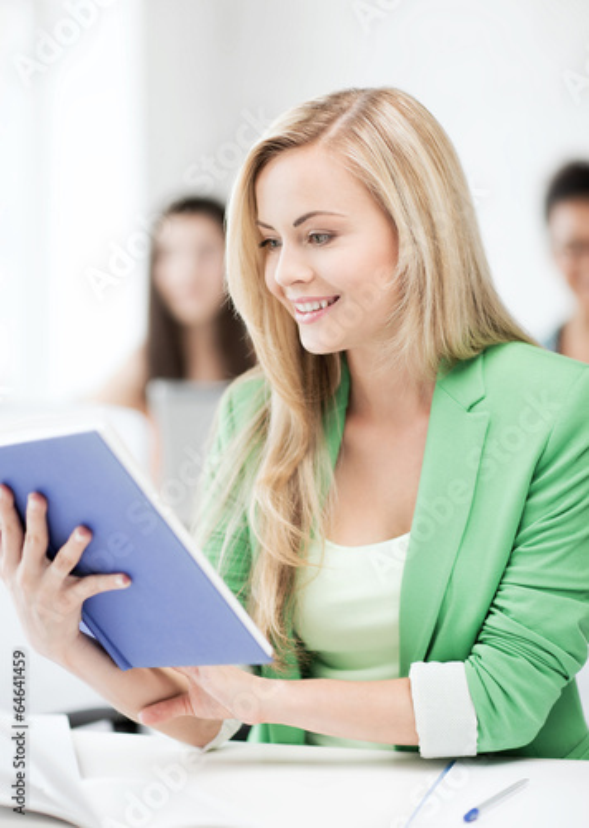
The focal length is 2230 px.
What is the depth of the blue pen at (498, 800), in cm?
165.9
